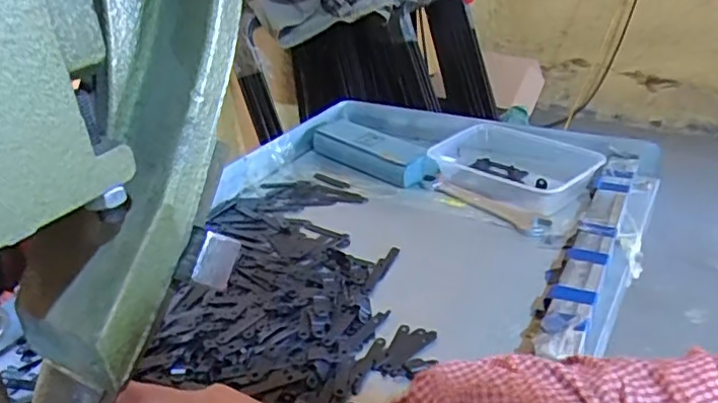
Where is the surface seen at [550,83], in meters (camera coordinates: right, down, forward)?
(0.820, -0.507, 2.638)

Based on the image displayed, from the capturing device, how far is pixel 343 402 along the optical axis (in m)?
0.404

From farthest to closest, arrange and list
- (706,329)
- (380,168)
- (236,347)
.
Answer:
(706,329)
(380,168)
(236,347)

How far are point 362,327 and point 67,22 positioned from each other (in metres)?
0.341

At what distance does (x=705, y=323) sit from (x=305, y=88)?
4.310 feet

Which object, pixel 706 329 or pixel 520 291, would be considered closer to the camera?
pixel 520 291

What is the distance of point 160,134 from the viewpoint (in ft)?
0.704

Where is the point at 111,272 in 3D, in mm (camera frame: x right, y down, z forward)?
(-87, 25, 216)

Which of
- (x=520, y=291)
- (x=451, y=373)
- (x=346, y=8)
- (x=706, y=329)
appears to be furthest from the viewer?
(x=706, y=329)

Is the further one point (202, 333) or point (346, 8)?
point (346, 8)

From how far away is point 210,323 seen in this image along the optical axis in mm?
465

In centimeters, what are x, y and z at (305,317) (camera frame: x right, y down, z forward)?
(-4.0, 8.8, 46.3)

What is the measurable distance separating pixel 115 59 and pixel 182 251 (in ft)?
0.235

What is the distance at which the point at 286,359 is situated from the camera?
429 mm

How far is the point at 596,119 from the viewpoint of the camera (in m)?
2.733

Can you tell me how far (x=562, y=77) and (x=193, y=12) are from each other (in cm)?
264.3

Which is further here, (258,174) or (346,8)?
(346,8)

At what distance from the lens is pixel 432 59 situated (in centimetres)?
181.9

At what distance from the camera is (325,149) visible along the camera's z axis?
74.5cm

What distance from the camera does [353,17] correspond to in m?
1.483

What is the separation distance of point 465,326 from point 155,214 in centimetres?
31.0

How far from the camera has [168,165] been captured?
0.211 meters

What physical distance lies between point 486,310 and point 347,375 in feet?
0.417
